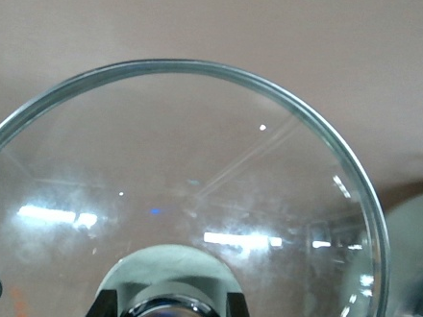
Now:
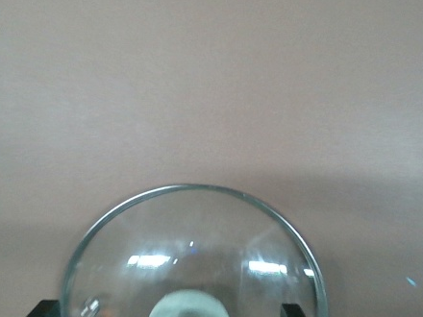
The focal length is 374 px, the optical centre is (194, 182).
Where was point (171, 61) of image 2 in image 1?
[25, 4]
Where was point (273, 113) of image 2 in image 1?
[98, 47]
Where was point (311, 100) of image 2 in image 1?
[126, 38]
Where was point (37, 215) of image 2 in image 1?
out of view
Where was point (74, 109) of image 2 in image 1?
out of view
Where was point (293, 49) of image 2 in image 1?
out of view
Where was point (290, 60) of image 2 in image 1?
[111, 6]
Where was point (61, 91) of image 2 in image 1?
out of view
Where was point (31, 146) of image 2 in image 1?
out of view
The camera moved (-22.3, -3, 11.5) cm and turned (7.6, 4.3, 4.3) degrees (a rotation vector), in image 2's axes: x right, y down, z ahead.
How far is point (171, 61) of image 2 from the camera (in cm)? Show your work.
Same point in image 1: (25, 4)
Lens distortion: small
With the camera's turn undone = (25, 4) rotated by (-7.6, -4.3, -4.3) degrees = (-11, 70)
Shift in x = -11 - 171 = -182 px
Pixels from centre = -11 - 194 = -205 px
Depth = (focal length · move right - pixels from centre · move ahead) / shift = (374 · (-22.3) - (-205) · 11.5) / (-182) = (-8340.2 - (-2357.5)) / (-182) = -5982.7 / (-182) = 32.9 cm
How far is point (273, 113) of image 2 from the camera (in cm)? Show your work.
Same point in image 1: (98, 47)
Lens distortion: small
With the camera's turn undone = (98, 47) rotated by (-7.6, -4.3, -4.3) degrees = (64, 107)
Shift in x = 64 - 273 = -209 px
Pixels from centre = 64 - 194 = -130 px
Depth = (focal length · move right - pixels from centre · move ahead) / shift = (374 · (-22.3) - (-130) · 11.5) / (-209) = (-8340.2 - (-1495)) / (-209) = -6845.2 / (-209) = 32.8 cm
